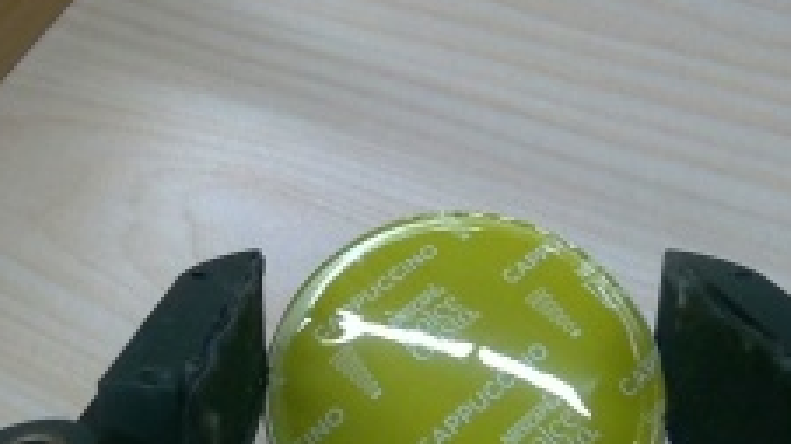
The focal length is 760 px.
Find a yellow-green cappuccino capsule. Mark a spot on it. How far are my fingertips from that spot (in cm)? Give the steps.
Where the fingertips would meet: pixel (454, 299), depth ~ 11.2 cm
Yellow-green cappuccino capsule: pixel (463, 400), depth ~ 8.9 cm
Forward = object depth - fingertip depth = 8.9 - 11.2 = -2.3 cm
Right of the fingertips ~ -0.1 cm
Down from the fingertips ~ 1.1 cm
Total distance = sqrt(forward**2 + right**2 + down**2) = sqrt((-2.3)**2 + (-0.1)**2 + 1.1**2) = 2.6 cm
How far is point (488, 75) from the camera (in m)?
0.187
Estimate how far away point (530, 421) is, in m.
0.088
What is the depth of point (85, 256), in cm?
16.2
